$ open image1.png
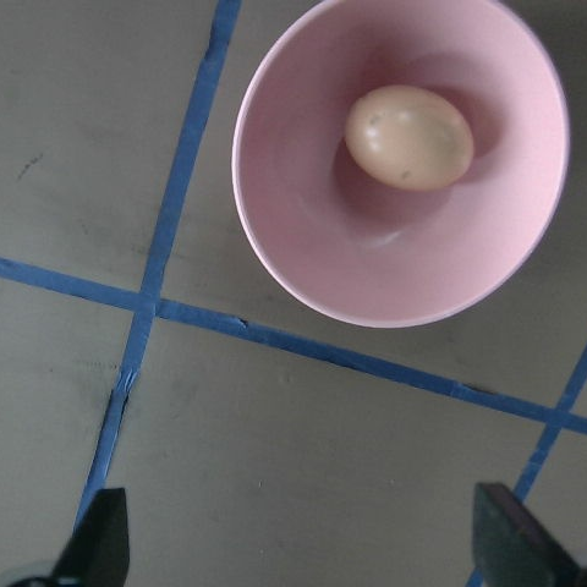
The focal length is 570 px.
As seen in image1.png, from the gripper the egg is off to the right.
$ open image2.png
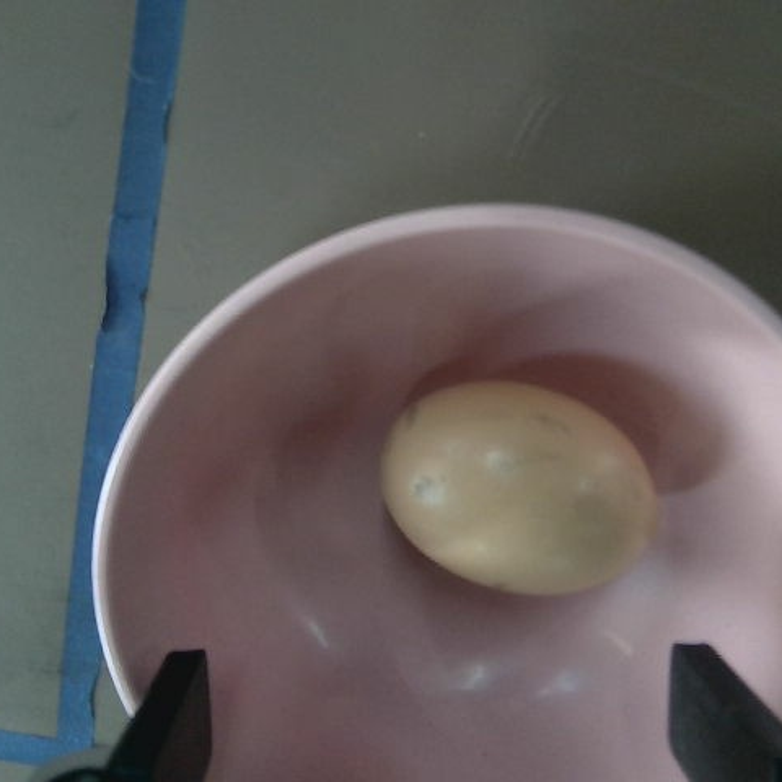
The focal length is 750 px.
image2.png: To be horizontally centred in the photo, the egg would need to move left.
